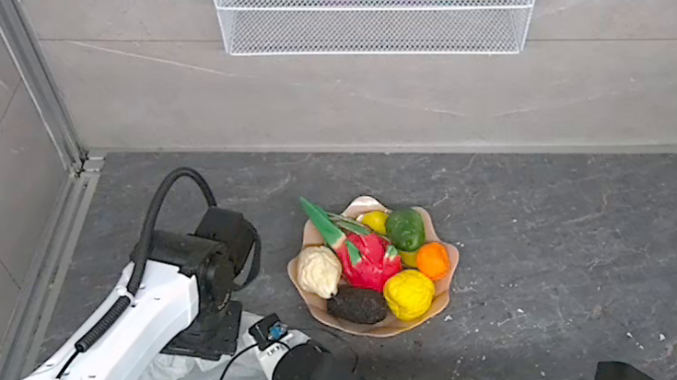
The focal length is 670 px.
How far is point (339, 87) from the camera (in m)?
1.158
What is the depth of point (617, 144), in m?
1.256
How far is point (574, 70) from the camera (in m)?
1.130
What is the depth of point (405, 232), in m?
0.987
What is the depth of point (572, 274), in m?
1.066
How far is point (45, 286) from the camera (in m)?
1.081
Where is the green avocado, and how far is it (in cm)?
(406, 224), 98.8 cm
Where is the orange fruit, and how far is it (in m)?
(434, 258), 0.971 m
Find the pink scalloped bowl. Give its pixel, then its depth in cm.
(368, 203), 106.7 cm
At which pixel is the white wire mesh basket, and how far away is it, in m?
(268, 4), 0.952 m
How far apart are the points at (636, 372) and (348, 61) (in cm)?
74.2
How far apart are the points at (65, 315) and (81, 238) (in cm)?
14.3
